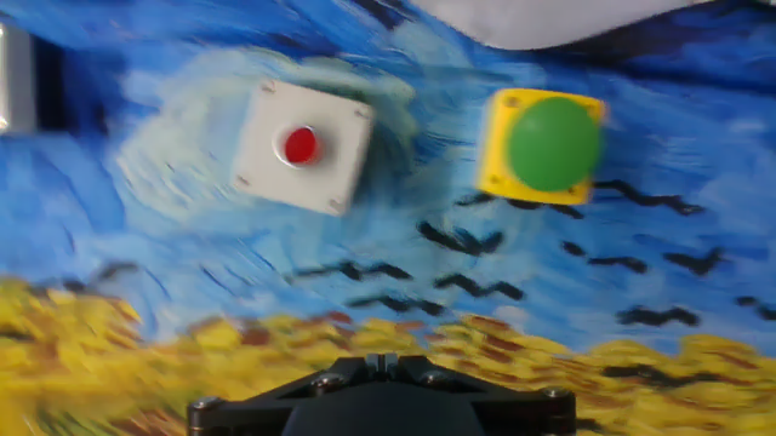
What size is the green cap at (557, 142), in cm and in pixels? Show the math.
Actual size: about 6.0 cm
Opposite edges: (513, 172), (592, 119)
Apparent size = sqrt((592 - 513)^2 + (172 - 119)^2) = 95 px
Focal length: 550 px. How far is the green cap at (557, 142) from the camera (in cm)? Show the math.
Depth = focal length * actual size / apparent size = 550 * 6.0 / 95 = 34.7 cm
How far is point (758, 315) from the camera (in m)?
0.451
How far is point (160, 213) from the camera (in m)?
0.431
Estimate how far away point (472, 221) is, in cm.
43.8
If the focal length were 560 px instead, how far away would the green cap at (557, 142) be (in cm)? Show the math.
Depth = focal length * actual size / apparent size = 560 * 6.0 / 95 = 35.4 cm
